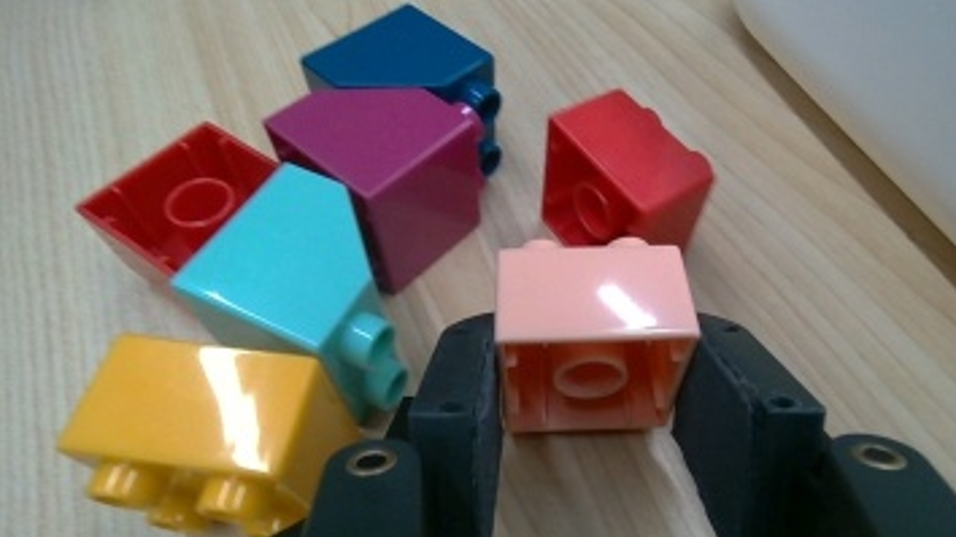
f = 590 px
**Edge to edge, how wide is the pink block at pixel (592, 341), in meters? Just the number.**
0.027

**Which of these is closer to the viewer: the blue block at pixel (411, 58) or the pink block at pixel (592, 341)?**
pink block

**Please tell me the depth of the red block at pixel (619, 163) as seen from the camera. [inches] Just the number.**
4.5

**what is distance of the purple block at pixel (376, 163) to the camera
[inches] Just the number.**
4.3

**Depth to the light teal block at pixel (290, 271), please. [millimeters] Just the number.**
97

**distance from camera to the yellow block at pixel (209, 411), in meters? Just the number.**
0.083

